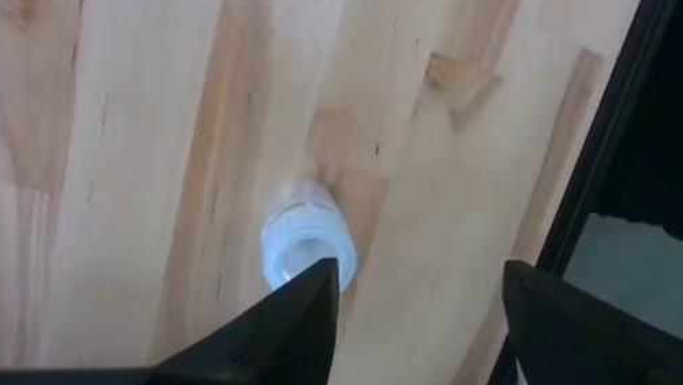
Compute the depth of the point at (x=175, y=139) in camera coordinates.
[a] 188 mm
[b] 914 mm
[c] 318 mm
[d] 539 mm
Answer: a
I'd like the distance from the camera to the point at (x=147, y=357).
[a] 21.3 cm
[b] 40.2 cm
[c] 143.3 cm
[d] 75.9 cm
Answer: a
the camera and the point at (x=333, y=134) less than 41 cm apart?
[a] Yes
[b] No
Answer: a
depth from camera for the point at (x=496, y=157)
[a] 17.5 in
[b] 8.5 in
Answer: b
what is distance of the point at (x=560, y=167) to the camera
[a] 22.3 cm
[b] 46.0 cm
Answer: a
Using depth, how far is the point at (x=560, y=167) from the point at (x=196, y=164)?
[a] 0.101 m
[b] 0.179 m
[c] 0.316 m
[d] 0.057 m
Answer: b
